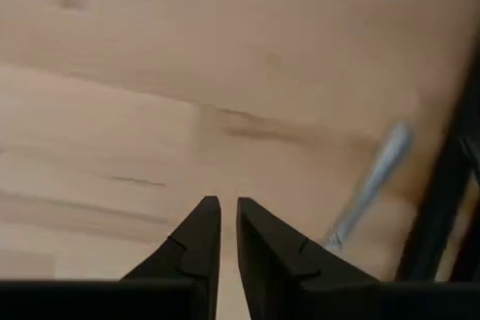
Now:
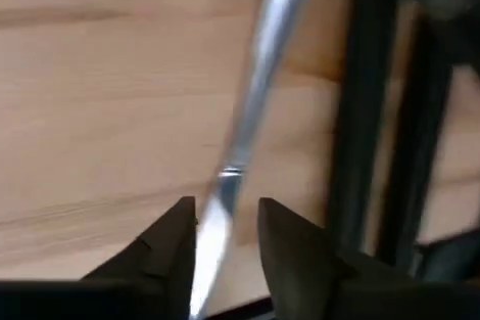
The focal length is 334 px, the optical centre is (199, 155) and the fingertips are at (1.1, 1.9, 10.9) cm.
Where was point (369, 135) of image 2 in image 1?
[439, 234]
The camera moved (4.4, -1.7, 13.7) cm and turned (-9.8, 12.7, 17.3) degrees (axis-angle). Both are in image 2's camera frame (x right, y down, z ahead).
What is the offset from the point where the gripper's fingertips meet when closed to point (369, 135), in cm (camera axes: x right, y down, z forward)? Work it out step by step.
Match in image 1: (439, 234)
Lens distortion: too large to triangulate
Depth by eye: about 19.5 cm
Right of the camera = (x - centre x) * depth / focal length = (369 - 199) * 19.5 / 334 = 9.9 cm
Down from the camera = (y - centre y) * depth / focal length = (135 - 155) * 19.5 / 334 = -1.2 cm
From the fingertips = (right, down, depth) - fingertips = (9.9, -1.2, 19.5) - (1.1, 1.9, 10.9) = (8.8, -3.1, 8.6) cm
Is that point where the fingertips would close? no
